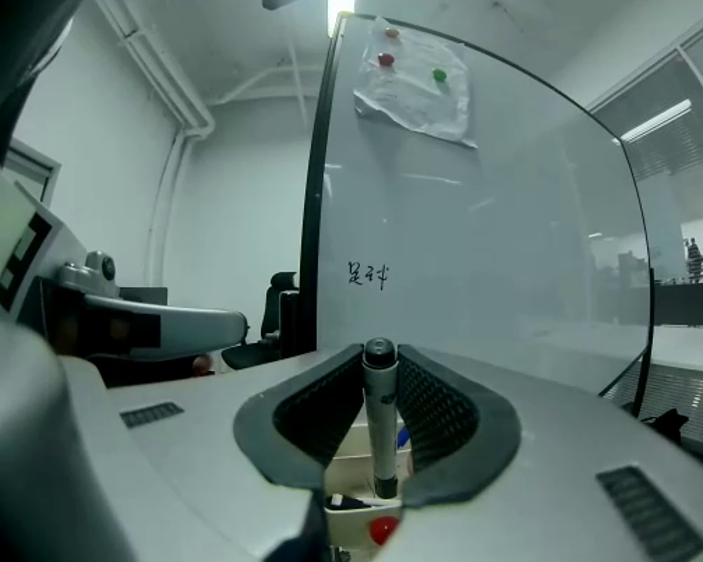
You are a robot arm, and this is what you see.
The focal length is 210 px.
Depth of the spot at pixel [544, 247] from the viewer, in cm? Return JSON.
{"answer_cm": 27.7}

Where along the depth axis is the spot at pixel [286, 320], counting from the camera, in cm? Return JSON.
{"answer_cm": 23.2}

Looking at this photo, what's the depth of the spot at pixel [317, 255], in cm? Return JSON.
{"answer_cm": 24.1}

Am I right that the spot at pixel [421, 386] is closer to the camera than the spot at pixel [539, 105], or not? Return JSON.
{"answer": true}

Given 89 centimeters, is the spot at pixel [225, 228] nearer the camera than that? Return JSON.
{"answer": false}

Please tell me the depth of the spot at pixel [564, 286] as seen from the camera. I need it in cm. Return JSON.
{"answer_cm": 28.5}

